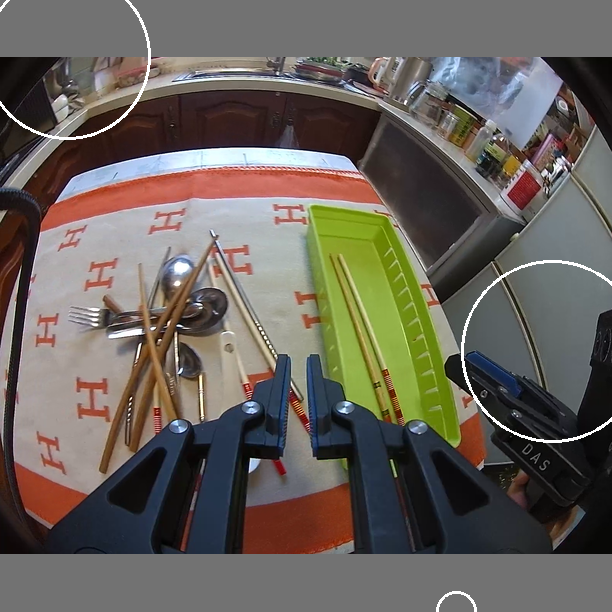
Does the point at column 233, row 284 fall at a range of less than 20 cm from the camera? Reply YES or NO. NO
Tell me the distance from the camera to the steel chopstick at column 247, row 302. Approximately 24.1 cm
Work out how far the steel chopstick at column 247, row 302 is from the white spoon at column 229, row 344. Approximately 6.2 cm
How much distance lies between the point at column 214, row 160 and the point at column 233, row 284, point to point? Approximately 29.3 cm
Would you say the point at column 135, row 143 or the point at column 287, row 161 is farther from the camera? The point at column 135, row 143
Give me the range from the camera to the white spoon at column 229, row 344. Approximately 19.1 cm
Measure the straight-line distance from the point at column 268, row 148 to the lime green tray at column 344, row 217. Approximately 28.4 cm
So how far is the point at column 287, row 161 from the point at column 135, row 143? Approximately 63.6 cm
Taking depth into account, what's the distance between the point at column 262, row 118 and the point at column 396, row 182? Approximately 53.7 cm
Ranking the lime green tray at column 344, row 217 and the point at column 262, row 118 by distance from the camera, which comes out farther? The point at column 262, row 118
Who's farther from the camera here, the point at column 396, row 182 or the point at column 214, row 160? The point at column 396, row 182
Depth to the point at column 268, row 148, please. Approximately 42.2 cm
